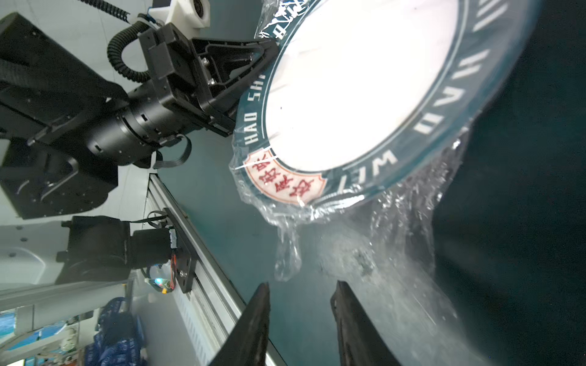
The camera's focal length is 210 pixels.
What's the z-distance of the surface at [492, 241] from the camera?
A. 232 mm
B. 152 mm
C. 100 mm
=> C
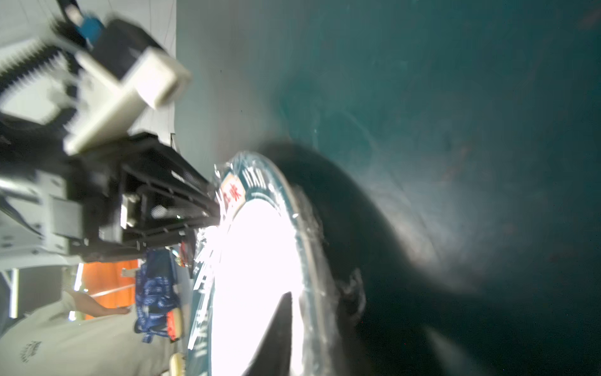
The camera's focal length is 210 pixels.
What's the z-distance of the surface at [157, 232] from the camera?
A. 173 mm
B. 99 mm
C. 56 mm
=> A
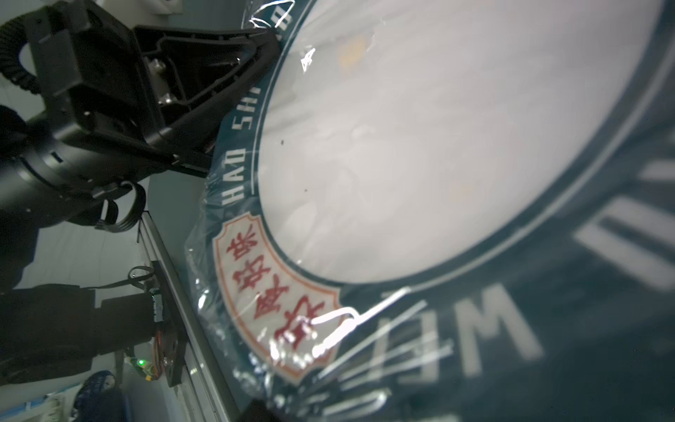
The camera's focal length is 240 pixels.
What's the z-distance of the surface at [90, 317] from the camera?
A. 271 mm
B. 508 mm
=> A
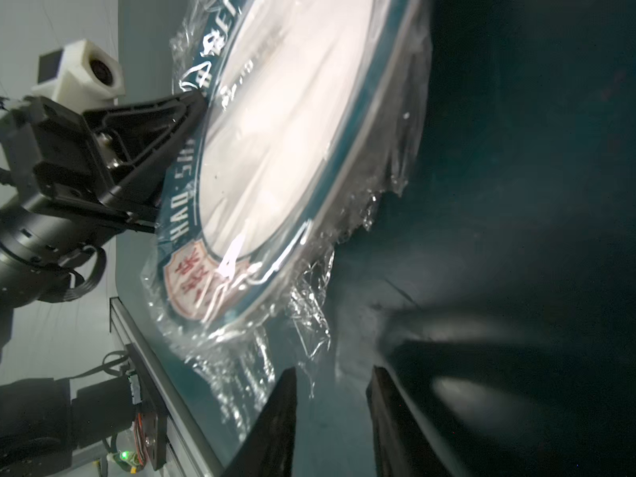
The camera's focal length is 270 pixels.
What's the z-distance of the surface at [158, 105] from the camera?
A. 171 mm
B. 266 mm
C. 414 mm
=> A
